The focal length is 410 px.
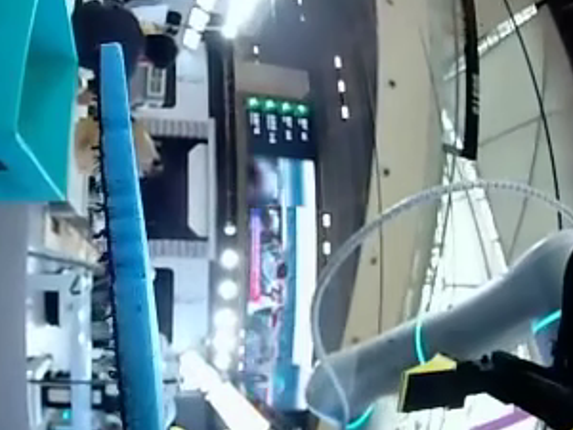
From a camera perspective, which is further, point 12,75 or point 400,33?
point 400,33

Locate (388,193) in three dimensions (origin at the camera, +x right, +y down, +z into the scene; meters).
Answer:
(1.580, -0.347, 6.071)

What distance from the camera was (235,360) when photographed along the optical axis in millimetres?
6336

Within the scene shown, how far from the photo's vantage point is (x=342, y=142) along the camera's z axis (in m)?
6.854

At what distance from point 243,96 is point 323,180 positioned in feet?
6.609

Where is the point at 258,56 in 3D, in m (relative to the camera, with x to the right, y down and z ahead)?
(-0.346, -2.916, 7.093)

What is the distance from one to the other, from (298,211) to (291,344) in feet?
7.382

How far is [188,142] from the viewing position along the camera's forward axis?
22.451ft

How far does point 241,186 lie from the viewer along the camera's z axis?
22.488 ft

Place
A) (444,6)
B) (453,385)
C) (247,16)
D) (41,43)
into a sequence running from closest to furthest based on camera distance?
(453,385) < (41,43) < (444,6) < (247,16)

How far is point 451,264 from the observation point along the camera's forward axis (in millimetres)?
5844

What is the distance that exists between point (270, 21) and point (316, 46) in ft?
3.131

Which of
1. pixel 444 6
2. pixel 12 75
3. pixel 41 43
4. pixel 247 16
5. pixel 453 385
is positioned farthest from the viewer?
pixel 247 16

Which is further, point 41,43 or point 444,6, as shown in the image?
point 444,6

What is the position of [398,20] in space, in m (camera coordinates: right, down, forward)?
(2.150, -3.336, 6.290)

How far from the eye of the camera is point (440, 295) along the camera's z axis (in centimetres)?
583.6

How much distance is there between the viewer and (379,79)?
6.194 m

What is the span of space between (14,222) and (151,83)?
4984mm

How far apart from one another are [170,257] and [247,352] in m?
2.059

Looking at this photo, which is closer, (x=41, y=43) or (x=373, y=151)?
(x=41, y=43)

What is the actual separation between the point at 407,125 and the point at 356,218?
175.4 cm

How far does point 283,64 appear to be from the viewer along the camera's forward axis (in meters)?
7.135

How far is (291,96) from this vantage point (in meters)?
7.214
